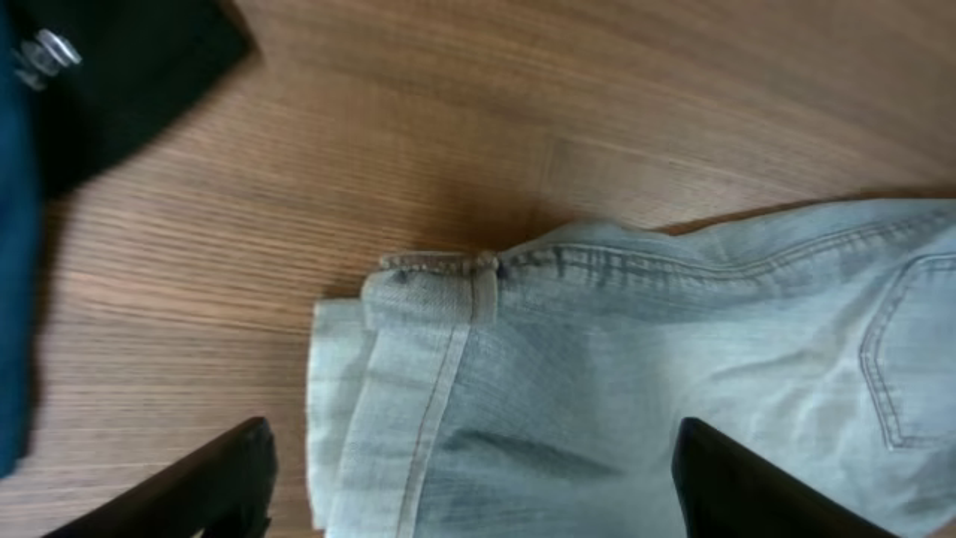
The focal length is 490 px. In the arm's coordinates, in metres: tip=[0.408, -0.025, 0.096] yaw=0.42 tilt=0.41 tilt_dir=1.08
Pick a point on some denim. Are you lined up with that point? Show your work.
Denim: pixel (516, 365)
Going straight down, the gripper lands at: (392, 303)
Offset right in the image ≈ 0.053 m
Offset up in the image ≈ -0.033 m
Image right, in the arm's axes = (cos(yaw), sin(yaw)) = (cos(0.42), sin(0.42)) = (0.913, 0.408)
Image up, in the arm's axes = (-sin(yaw), cos(yaw)) = (-0.408, 0.913)
Move = offset right · image right + offset up · image up = 0.053 · (0.913, 0.408) + (-0.033) · (-0.408, 0.913) = (0.062, -0.009) m
Target = tip + move = (0.408, -0.025) + (0.062, -0.009) = (0.470, -0.034) m
Length of the move = √(0.062² + (-0.009)²) = 0.063 m
Lined up (within 0.02 m)? 0.063 ≥ 0.02, so no
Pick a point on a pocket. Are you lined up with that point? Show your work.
Pocket: pixel (907, 351)
Going straight down, the gripper lands at: (392, 303)
Offset right in the image ≈ 0.321 m
Offset up in the image ≈ -0.059 m
Image right, in the arm's axes = (cos(yaw), sin(yaw)) = (cos(0.42), sin(0.42)) = (0.913, 0.408)
Image up, in the arm's axes = (-sin(yaw), cos(yaw)) = (-0.408, 0.913)
Move = offset right · image right + offset up · image up = 0.321 · (0.913, 0.408) + (-0.059) · (-0.408, 0.913) = (0.317, 0.077) m
Target = tip + move = (0.408, -0.025) + (0.317, 0.077) = (0.725, 0.052) m
Length of the move = √(0.317² + 0.077²) = 0.326 m
Lined up (within 0.02 m)? 0.326 ≥ 0.02, so no
